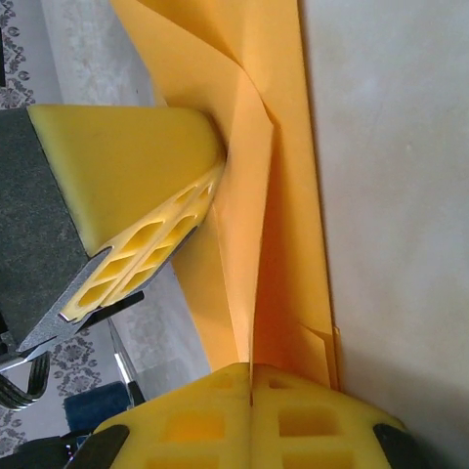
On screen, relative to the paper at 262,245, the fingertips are lower.
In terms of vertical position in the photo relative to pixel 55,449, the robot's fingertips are further up.
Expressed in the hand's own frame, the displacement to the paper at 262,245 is 3 mm to the right, 33 mm up and 10 mm forward.
